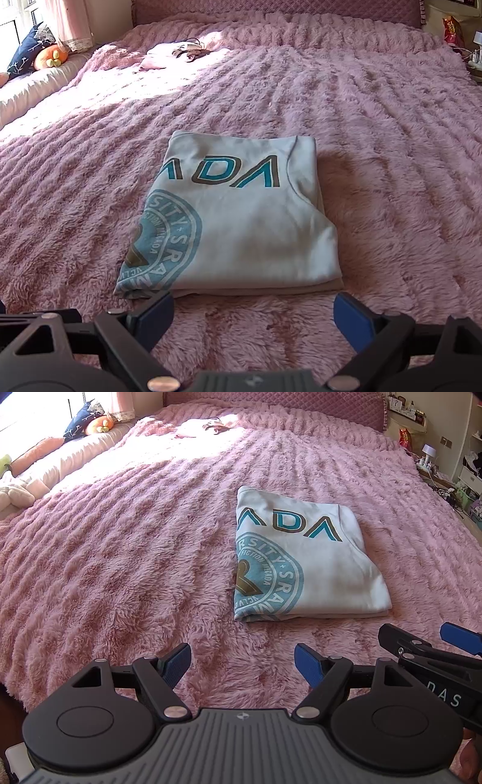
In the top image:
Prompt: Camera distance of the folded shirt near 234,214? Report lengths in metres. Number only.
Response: 0.35

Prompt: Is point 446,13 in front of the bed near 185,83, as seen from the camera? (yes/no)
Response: No

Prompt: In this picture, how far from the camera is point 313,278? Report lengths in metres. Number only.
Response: 0.28

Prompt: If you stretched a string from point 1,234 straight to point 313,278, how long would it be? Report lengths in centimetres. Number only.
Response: 52

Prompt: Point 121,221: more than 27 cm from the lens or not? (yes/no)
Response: Yes

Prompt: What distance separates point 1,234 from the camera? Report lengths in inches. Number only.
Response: 16

